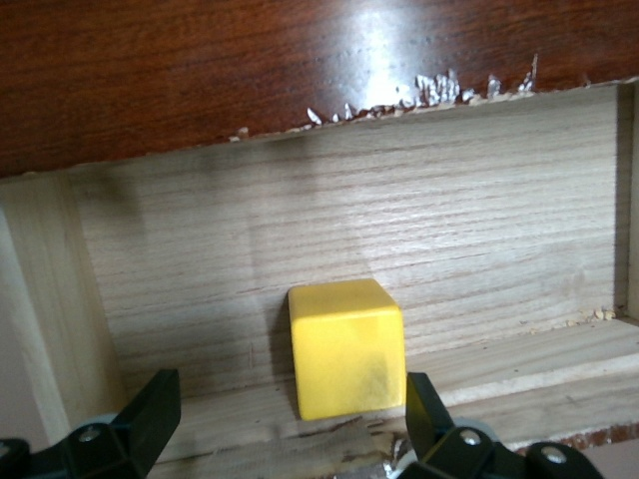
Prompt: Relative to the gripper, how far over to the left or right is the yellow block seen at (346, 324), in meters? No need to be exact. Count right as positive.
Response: +0.02

